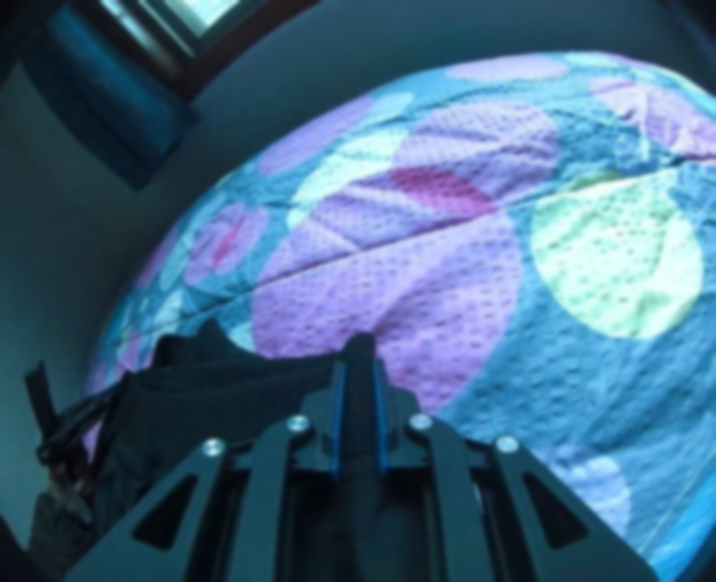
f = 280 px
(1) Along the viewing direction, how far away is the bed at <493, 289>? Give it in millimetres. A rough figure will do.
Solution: I'd say 106 mm.
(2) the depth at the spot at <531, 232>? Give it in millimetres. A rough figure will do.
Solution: The spot at <531, 232> sits about 109 mm away.
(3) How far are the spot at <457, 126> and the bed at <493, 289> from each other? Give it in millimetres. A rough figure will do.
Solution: Approximately 134 mm.
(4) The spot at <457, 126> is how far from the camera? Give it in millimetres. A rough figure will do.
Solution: 167 mm.
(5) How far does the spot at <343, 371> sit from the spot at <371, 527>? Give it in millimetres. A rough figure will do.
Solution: approx 62 mm
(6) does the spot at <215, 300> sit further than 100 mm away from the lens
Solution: Yes
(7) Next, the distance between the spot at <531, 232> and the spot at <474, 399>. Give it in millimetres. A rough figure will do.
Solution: Straight line: 78 mm.
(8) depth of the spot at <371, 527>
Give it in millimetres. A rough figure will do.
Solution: The camera is 66 mm from the spot at <371, 527>.
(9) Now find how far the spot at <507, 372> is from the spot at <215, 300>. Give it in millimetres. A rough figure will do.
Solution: My estimate is 223 mm.
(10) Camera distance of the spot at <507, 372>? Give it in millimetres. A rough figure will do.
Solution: Maybe 90 mm.
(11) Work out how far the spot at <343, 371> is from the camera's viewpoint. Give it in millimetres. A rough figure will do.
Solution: 111 mm, roughly.
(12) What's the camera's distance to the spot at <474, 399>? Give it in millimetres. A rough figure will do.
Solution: Its depth is about 92 mm.
